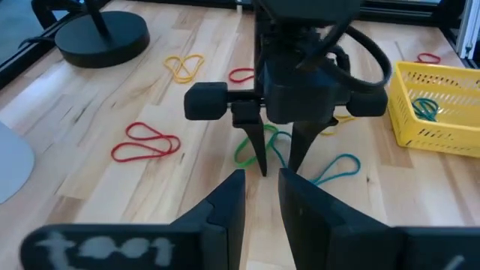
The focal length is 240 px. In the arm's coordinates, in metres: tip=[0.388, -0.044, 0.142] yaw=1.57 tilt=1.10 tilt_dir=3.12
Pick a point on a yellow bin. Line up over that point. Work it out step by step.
Yellow bin: at (442, 112)
Where the gripper would land: below the picture
Error right in the picture ≈ 0.279 m
Error up in the picture ≈ 0.194 m
Picture right, in the arm's axes = (cos(yaw), sin(yaw)) = (cos(1.57), sin(1.57)) = (0.001, 1.000)
Picture up, in the arm's axes = (-sin(yaw), cos(yaw)) = (-1.000, 0.001)
Move = error right × picture right + error up × picture up = 0.279 × (0.001, 1.000) + 0.194 × (-1.000, 0.001) = (-0.194, 0.279) m
Goal = tip + move = (0.388, -0.044) + (-0.194, 0.279) = (0.194, 0.235) m
Length of the move = √((-0.194)² + 0.279²) = 0.340 m
Lined up already (within 0.02 m)? 0.340 ≥ 0.02, so no
